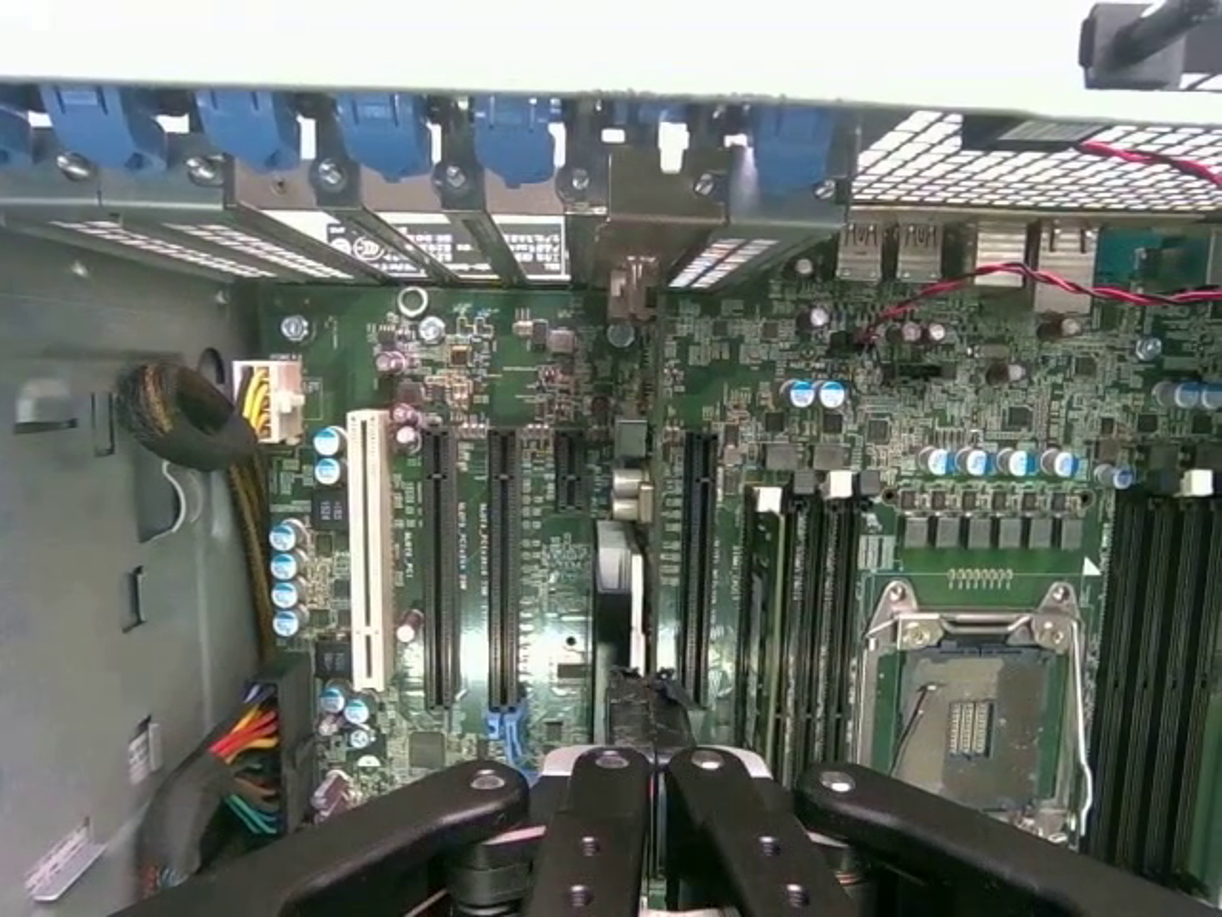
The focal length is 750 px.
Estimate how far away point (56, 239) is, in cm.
14.5
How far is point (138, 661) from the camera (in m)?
0.18
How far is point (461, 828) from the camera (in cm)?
9.0
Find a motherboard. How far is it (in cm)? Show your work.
Pixel: (837, 520)
Edge pixels: (274, 511), (1116, 567)
Span in pixels = sqrt((1116 - 274)^2 + (567 - 511)^2) = 844 px
Real span ≈ 27.6 cm
Depth = focal length * real span / span in pixels = 750 * 27.6 / 844 = 24.5 cm
